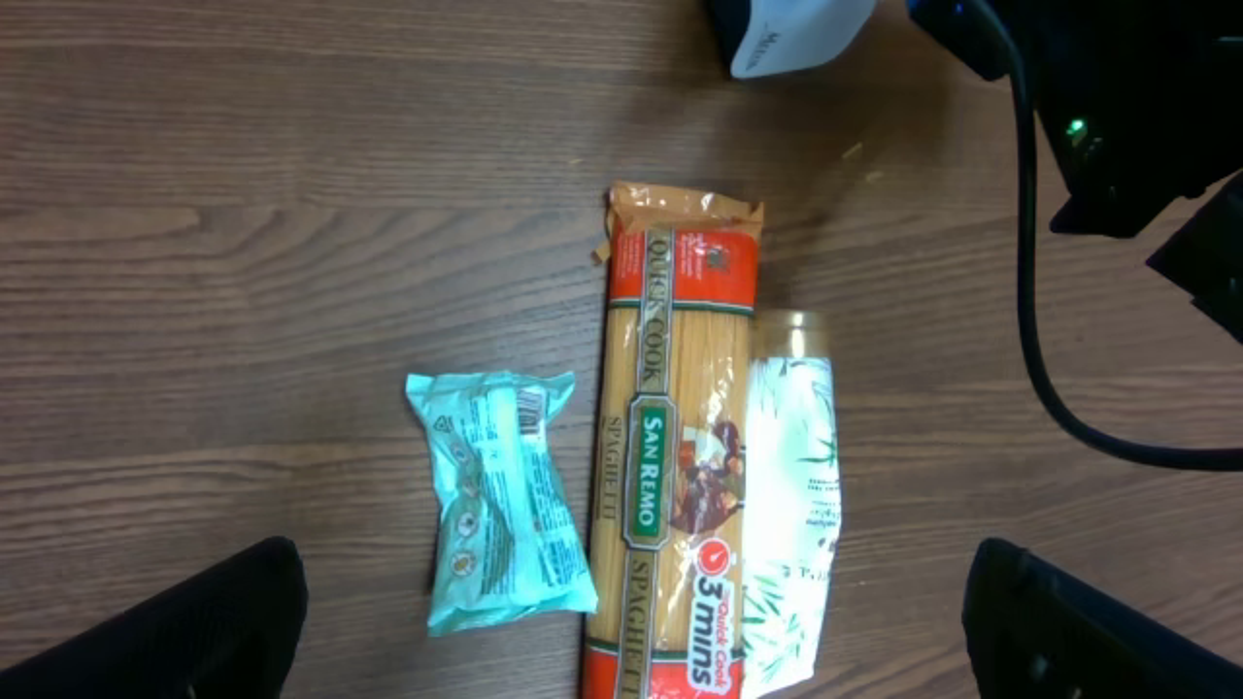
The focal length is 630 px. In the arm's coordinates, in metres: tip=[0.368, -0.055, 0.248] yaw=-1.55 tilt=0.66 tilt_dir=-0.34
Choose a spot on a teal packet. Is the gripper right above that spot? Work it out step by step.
Teal packet: pixel (511, 562)
Where the gripper would land: (499, 488)
Offset right in the picture ≈ 0.007 m
Offset up in the picture ≈ -0.035 m
Picture right, in the arm's axes = (cos(yaw), sin(yaw)) = (cos(-1.55), sin(-1.55)) = (0.021, -1.000)
Picture up, in the arm's axes = (-sin(yaw), cos(yaw)) = (1.000, 0.021)
Move = offset right × picture right + offset up × picture up = 0.007 × (0.021, -1.000) + (-0.035) × (1.000, 0.021) = (-0.035, -0.008) m
Target = tip + move = (0.368, -0.055) + (-0.035, -0.008) = (0.333, -0.063) m
Distance to move = √((-0.035)² + (-0.008)²) = 0.036 m
Lined up (within 0.02 m)? 0.036 ≥ 0.02, so no
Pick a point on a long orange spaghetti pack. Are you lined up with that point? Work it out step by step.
Long orange spaghetti pack: pixel (663, 653)
Where the gripper would land: (499, 488)
Offset right in the picture ≈ 0.081 m
Offset up in the picture ≈ -0.080 m
Picture right, in the arm's axes = (cos(yaw), sin(yaw)) = (cos(-1.55), sin(-1.55)) = (0.021, -1.000)
Picture up, in the arm's axes = (-sin(yaw), cos(yaw)) = (1.000, 0.021)
Move = offset right × picture right + offset up × picture up = 0.081 × (0.021, -1.000) + (-0.080) × (1.000, 0.021) = (-0.078, -0.083) m
Target = tip + move = (0.368, -0.055) + (-0.078, -0.083) = (0.290, -0.138) m
Distance to move = √((-0.078)² + (-0.083)²) = 0.114 m
Lined up (within 0.02 m)? 0.114 ≥ 0.02, so no
